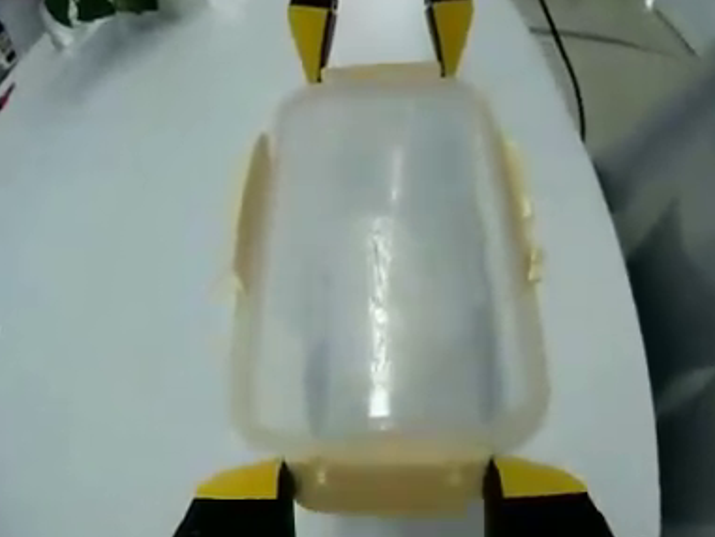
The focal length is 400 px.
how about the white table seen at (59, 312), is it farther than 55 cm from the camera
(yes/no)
No

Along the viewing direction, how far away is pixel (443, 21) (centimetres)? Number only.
17.0

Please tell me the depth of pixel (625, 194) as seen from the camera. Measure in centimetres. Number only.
27.6

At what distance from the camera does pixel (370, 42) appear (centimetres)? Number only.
39.6

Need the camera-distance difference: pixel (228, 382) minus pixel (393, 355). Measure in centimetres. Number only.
4.5

